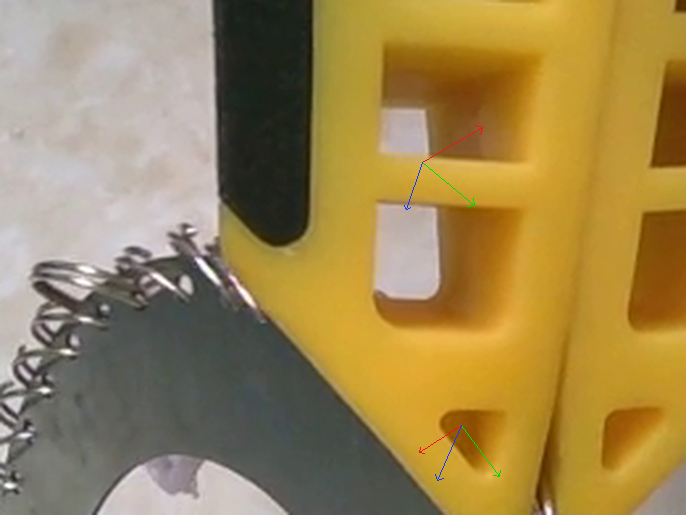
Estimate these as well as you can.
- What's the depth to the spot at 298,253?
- That's 7.1 centimetres.
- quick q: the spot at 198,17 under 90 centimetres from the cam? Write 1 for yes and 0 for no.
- 1
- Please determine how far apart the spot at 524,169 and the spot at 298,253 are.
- roughly 1.6 centimetres
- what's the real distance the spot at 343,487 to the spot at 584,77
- I'd say 6.5 centimetres.
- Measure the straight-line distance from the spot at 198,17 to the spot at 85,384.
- Straight line: 28.3 centimetres.
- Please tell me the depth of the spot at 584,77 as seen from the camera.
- About 6.8 centimetres.
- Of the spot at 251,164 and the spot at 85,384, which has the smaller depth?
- The spot at 251,164 is in front.
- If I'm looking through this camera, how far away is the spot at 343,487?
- Its depth is about 11.8 centimetres.
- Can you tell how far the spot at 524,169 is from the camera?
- The spot at 524,169 sits about 7.0 centimetres away.
